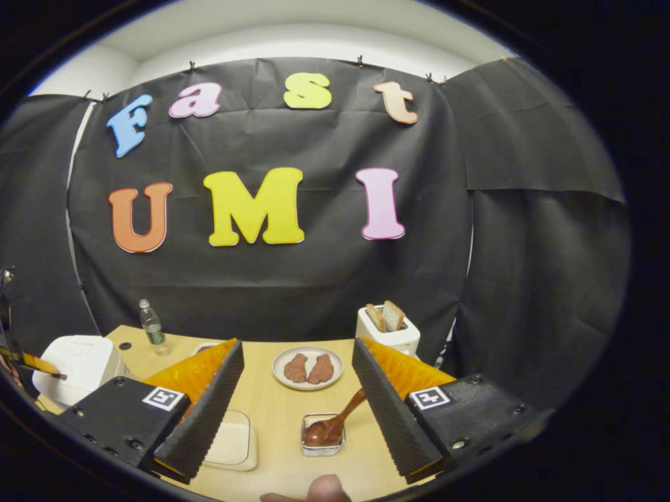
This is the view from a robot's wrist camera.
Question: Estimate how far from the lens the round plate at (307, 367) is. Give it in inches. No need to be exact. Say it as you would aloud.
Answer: twenty-two inches

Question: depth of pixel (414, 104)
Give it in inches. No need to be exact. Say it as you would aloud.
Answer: thirty-three inches

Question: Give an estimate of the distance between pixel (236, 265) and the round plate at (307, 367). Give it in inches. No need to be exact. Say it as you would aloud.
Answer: nineteen inches

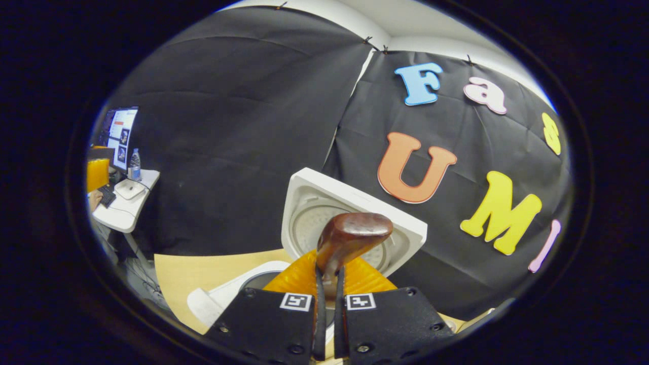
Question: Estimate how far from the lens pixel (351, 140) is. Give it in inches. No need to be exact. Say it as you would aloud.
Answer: thirty-one inches

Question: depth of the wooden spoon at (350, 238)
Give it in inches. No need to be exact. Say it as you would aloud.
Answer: three inches

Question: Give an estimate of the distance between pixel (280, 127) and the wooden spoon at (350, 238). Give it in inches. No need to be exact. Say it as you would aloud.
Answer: thirty-seven inches

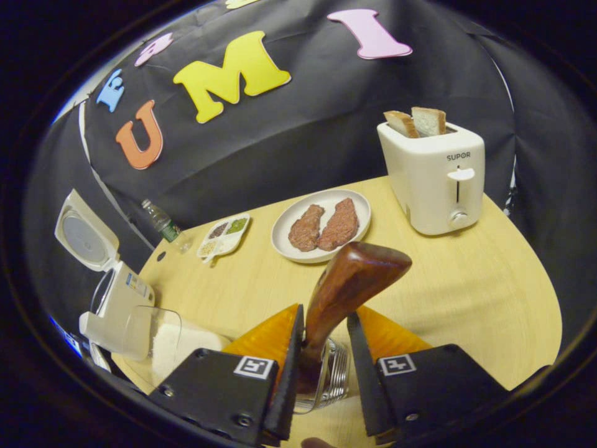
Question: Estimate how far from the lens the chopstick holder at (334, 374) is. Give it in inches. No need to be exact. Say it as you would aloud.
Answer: five inches

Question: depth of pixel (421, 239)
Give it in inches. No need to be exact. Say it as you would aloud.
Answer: ten inches

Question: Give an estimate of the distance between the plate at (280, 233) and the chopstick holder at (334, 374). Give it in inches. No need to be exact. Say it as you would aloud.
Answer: thirteen inches

